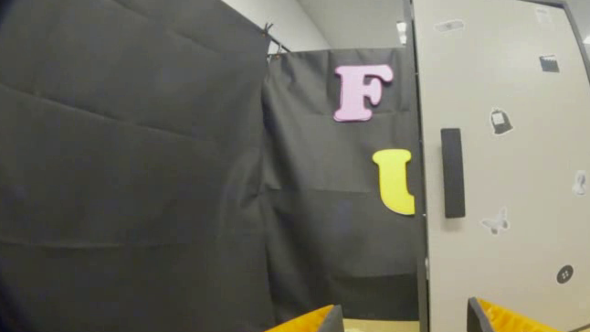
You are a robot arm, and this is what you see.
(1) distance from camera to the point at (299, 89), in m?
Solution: 1.455 metres
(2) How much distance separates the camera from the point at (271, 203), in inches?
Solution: 53.3 inches
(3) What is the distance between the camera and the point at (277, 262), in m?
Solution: 1.295 metres
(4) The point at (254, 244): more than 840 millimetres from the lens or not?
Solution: yes
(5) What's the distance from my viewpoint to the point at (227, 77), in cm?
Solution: 125.9 centimetres
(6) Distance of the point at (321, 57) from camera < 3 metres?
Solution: yes
